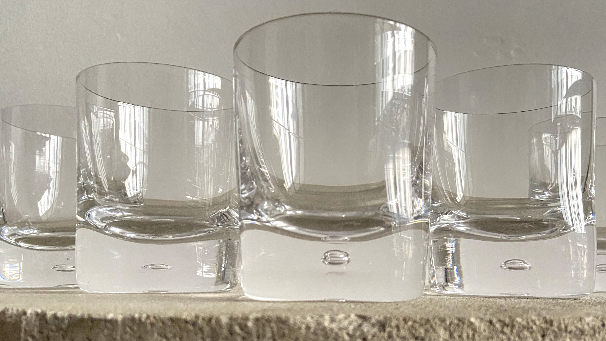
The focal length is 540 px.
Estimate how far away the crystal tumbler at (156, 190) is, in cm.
26.8
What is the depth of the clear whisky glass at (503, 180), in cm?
26.4
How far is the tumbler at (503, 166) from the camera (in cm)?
26.4
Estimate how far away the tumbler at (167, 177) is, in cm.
26.8
